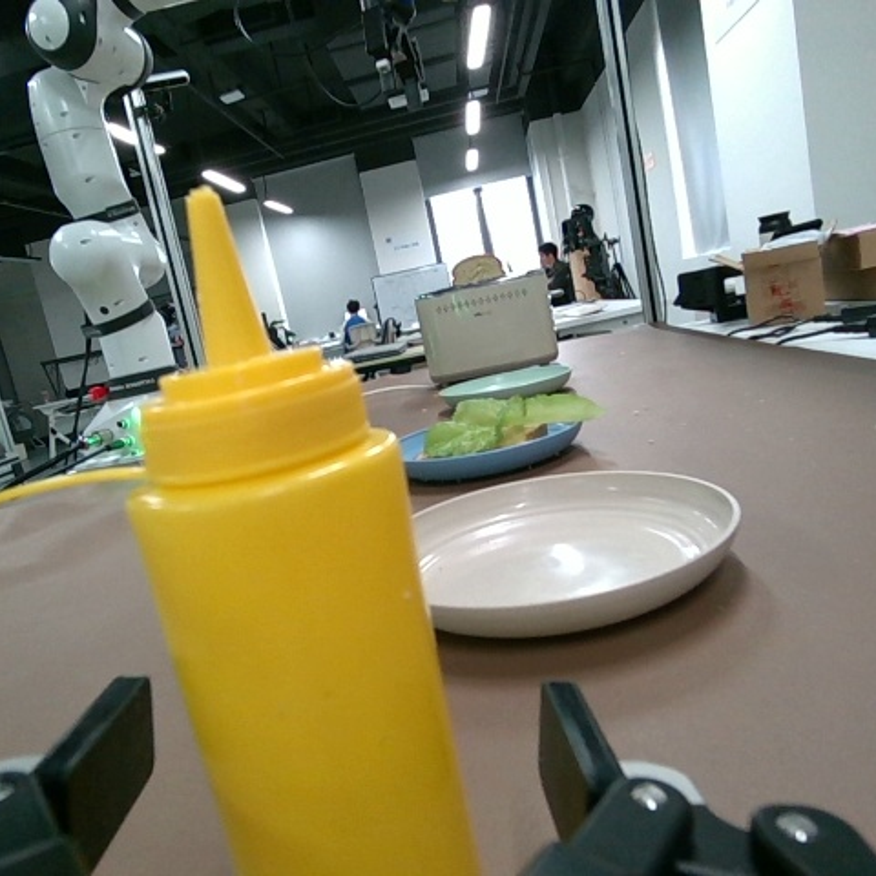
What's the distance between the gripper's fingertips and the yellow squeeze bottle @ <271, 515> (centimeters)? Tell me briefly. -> The straight-line distance between the gripper tips and the yellow squeeze bottle @ <271, 515> is 7.4 centimeters.
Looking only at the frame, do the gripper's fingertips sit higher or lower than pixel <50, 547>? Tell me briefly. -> The gripper's fingertips are lower in the frame.
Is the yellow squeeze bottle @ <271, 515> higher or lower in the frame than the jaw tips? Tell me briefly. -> The yellow squeeze bottle @ <271, 515> is higher in the frame.
